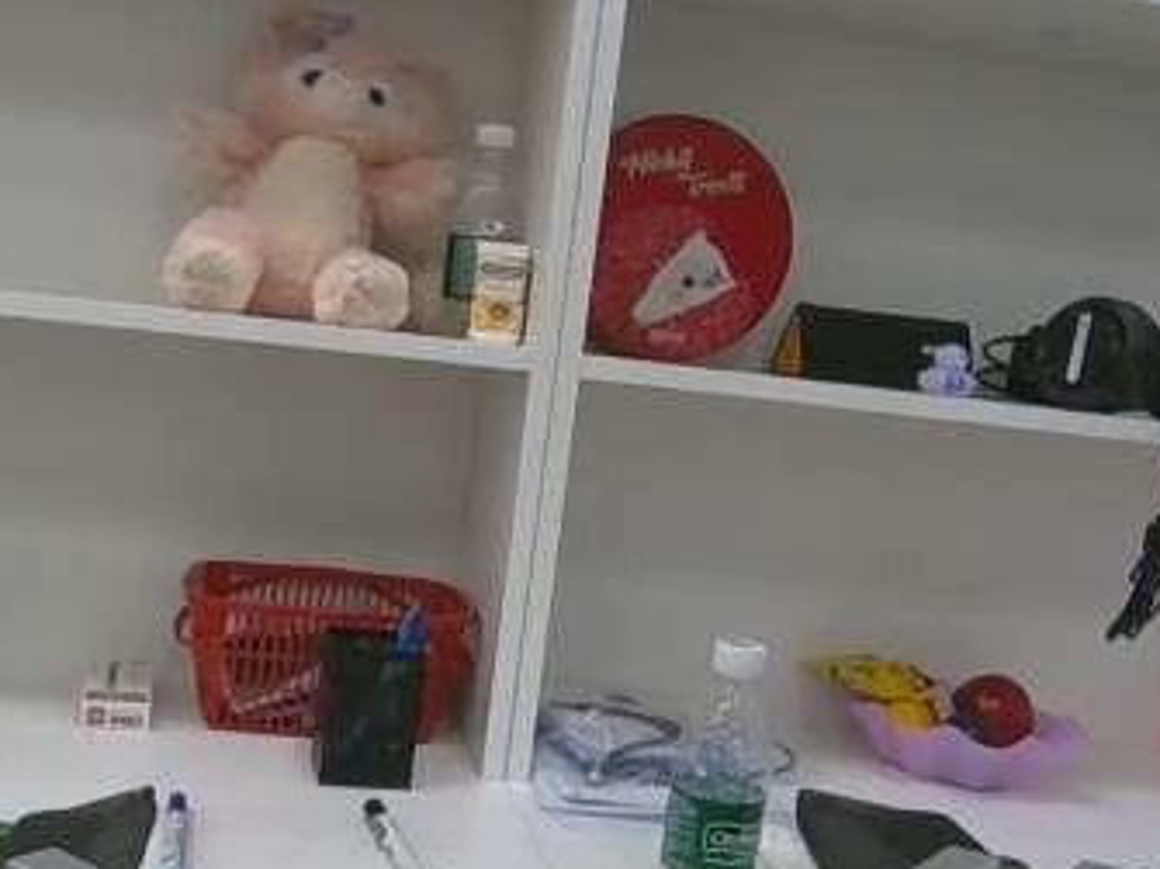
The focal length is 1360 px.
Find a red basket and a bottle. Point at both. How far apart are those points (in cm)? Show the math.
Red basket: at (257, 617), depth ≈ 111.7 cm
Bottle: at (718, 791), depth ≈ 84.6 cm
Difference across the image ≈ 32.9 cm
Depth difference = 111.7 - 84.6 = 27.1 cm
Distance = √(difference across the image² + depth difference²) = √(32.9² + 27.1²) = 42.6 cm
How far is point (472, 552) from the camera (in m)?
1.252
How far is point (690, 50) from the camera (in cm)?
126.7
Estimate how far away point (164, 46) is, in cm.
121.9
